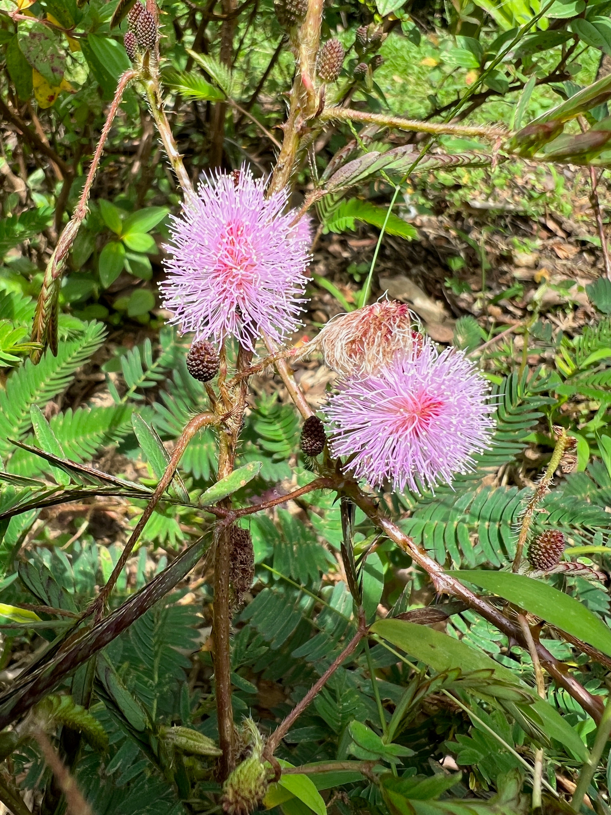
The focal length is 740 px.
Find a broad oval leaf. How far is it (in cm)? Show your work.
Position in the image: (471, 660)
Edges: (381, 619), (587, 751)
Apparent span = √((587 - 381)² + (751 - 619)²) = 245 px
True span ≈ 2.6 cm
Depth = focal length × true span / apparent span = 740 × 2.6 / 245 = 7.9 cm
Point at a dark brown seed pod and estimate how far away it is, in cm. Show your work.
Position in the image: (241, 563)
Edges: (239, 605), (240, 528)
Apparent span = √((240 - 239)² + (605 - 528)²) = 77 px
True span ≈ 1.0 cm
Depth = focal length × true span / apparent span = 740 × 1.0 / 77 = 9.6 cm
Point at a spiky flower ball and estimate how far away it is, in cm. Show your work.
Position in the image: (235, 262)
Edges: (240, 342), (243, 166)
Apparent span = √((243 - 240)² + (342 - 166)²) = 176 px
True span ≈ 2.5 cm
Depth = focal length × true span / apparent span = 740 × 2.5 / 176 = 10.5 cm
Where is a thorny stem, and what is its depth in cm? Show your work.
Position in the image: (225, 574)
Edges: (221, 780), (241, 346)
Apparent span = √((241 - 221)² + (780 - 346)²) = 434 px
True span ≈ 5.5 cm
Depth = focal length × true span / apparent span = 740 × 5.5 / 434 = 9.4 cm
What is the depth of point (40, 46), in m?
0.12
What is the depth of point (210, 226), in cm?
10.6
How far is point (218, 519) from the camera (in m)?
0.09
